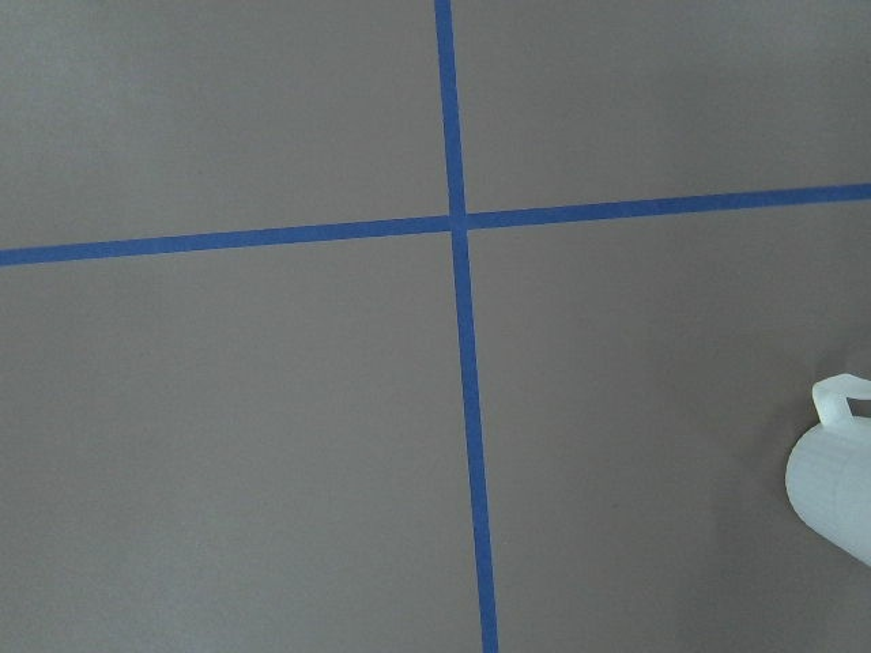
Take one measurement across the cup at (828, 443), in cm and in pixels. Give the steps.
True span ≈ 9.2 cm
Endpoints: (828, 378), (828, 540)
Apparent span = 540 - 378 = 162 px
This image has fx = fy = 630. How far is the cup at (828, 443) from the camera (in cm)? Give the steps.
Depth = focal length * true span / apparent span = 630 * 9.2 / 162 = 35.8 cm
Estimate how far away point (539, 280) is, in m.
0.393
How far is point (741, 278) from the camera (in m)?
0.391
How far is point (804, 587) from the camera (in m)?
0.394
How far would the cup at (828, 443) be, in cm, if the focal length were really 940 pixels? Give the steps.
Depth = focal length * true span / apparent span = 940 * 9.2 / 162 = 53.4 cm
